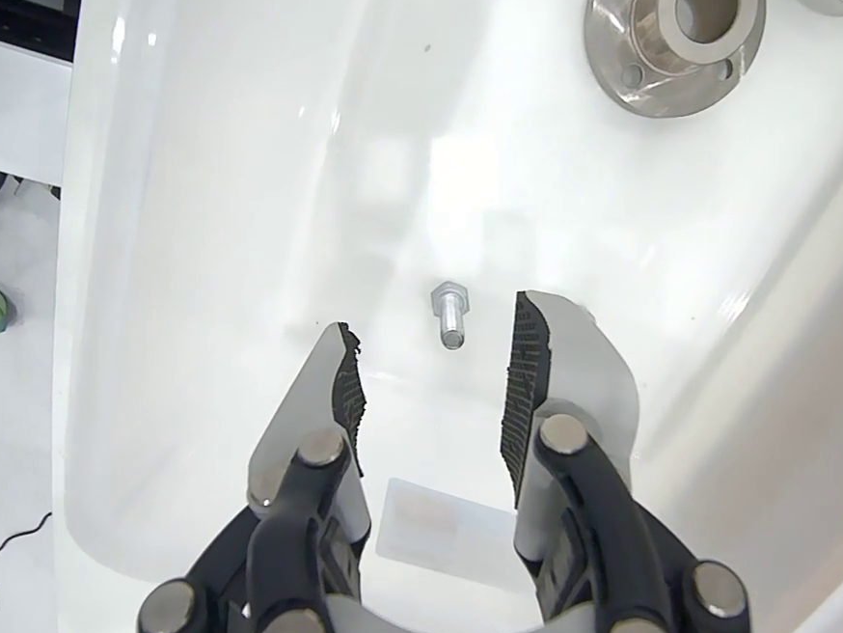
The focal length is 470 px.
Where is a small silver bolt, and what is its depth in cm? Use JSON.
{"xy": [448, 316], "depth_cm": 16.9}
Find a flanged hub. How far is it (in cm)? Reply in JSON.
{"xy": [676, 28], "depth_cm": 12.4}
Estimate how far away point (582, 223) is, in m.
0.17
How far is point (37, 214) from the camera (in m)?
0.81
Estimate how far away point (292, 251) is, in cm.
16.9
